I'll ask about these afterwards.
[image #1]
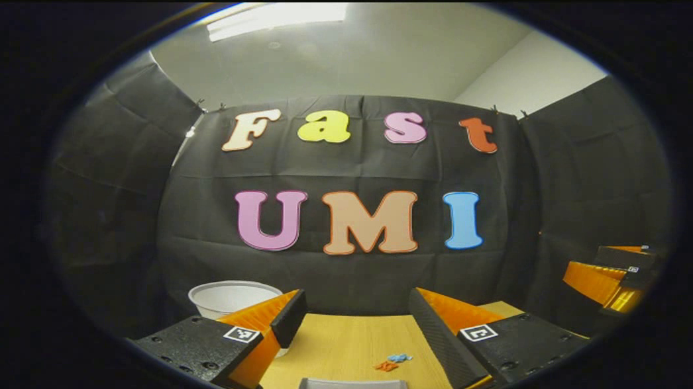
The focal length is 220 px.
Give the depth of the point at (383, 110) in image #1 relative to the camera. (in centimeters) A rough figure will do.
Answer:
69
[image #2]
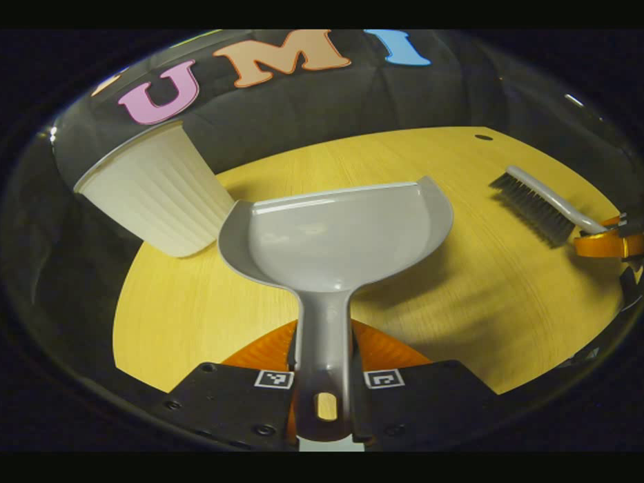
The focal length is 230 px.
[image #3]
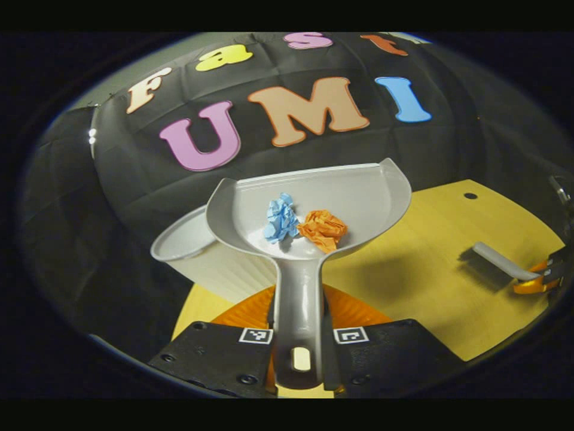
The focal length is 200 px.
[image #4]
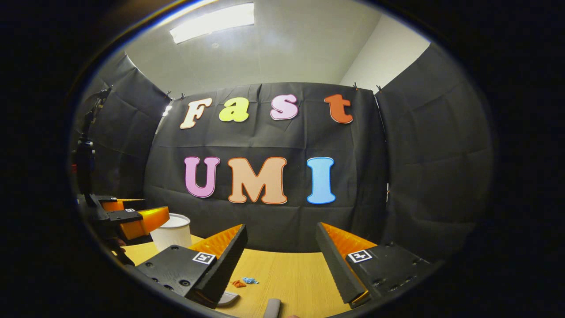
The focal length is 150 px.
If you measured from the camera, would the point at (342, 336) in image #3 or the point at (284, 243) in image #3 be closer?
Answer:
point at (342, 336) in image #3
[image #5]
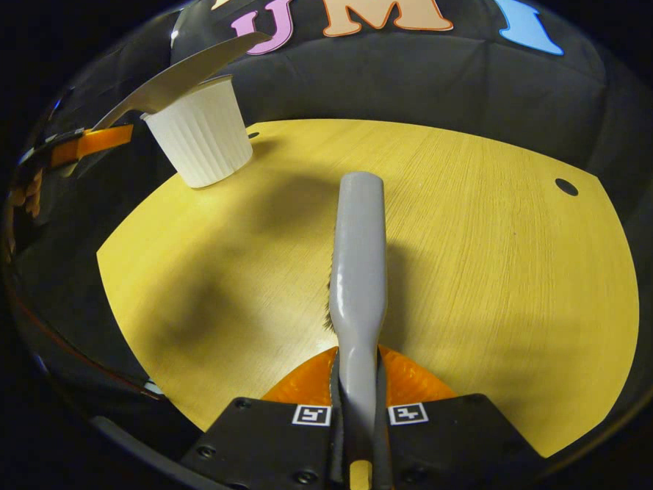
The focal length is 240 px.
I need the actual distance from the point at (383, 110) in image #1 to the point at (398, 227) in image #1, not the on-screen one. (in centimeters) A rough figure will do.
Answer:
46
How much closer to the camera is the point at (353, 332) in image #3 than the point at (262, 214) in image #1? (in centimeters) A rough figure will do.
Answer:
57
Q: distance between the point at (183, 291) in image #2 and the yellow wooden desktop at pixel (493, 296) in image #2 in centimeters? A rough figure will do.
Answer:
39
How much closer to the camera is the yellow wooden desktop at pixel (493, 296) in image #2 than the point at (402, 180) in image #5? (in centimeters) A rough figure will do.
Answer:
12
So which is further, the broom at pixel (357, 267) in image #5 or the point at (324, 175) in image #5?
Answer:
point at (324, 175) in image #5
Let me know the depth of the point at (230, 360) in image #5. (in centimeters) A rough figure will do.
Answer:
17
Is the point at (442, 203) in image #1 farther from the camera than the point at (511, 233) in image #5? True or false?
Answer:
True
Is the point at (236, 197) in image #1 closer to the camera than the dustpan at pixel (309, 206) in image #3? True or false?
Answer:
False
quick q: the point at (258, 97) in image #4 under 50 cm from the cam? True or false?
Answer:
False
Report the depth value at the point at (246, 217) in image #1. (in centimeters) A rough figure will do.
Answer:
64
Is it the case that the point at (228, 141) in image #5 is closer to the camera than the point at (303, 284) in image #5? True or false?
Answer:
False
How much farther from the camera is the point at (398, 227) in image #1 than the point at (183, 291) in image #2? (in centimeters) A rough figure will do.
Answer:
33
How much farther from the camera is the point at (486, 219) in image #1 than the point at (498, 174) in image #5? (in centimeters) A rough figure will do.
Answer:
33
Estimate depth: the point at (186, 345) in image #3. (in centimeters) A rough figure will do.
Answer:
5
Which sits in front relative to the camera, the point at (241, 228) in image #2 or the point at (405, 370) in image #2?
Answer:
point at (405, 370) in image #2
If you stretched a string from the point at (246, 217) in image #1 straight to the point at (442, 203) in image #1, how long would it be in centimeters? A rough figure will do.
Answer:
63
